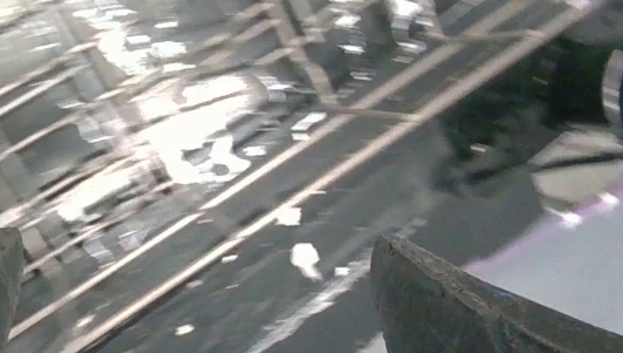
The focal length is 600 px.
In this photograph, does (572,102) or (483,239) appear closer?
(572,102)

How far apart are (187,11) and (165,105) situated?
2.14 inches

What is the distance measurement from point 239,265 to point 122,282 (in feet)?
0.246

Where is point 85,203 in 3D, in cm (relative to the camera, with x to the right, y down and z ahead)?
(-12.8, 1.6, 32.0)

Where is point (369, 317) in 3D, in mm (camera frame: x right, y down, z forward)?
(38, 98, 424)

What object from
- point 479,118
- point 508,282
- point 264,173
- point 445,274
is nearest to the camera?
point 445,274

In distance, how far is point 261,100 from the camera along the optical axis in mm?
362

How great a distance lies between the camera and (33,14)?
291 mm

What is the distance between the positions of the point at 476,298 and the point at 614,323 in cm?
50.7

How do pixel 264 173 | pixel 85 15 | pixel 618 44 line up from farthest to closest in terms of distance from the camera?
pixel 618 44
pixel 264 173
pixel 85 15

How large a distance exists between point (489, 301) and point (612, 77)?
329 mm

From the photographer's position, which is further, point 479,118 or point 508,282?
point 508,282

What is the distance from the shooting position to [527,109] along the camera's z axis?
44.7cm

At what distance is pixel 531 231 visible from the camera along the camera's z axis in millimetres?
481

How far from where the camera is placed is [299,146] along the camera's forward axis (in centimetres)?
38.0

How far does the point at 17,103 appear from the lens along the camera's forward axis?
0.965 feet

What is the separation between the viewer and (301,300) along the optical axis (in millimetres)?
398

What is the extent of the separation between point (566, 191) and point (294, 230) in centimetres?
22.7

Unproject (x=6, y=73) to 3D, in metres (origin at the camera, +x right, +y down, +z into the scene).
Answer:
(-0.160, -0.054, 0.289)

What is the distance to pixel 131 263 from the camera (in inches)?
13.39

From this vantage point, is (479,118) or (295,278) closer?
(295,278)

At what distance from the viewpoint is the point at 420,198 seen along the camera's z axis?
16.88 inches

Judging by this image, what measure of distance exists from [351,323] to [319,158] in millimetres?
118
